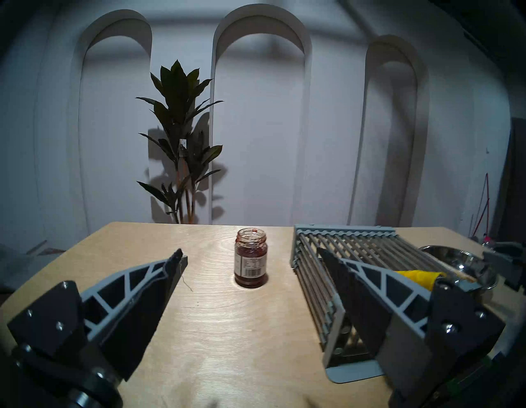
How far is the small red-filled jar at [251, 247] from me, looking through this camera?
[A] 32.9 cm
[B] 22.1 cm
[A] 32.9 cm
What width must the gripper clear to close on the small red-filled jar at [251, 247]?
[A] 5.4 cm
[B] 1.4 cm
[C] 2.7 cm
[A] 5.4 cm
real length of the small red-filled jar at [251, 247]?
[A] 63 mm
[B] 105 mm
[B] 105 mm
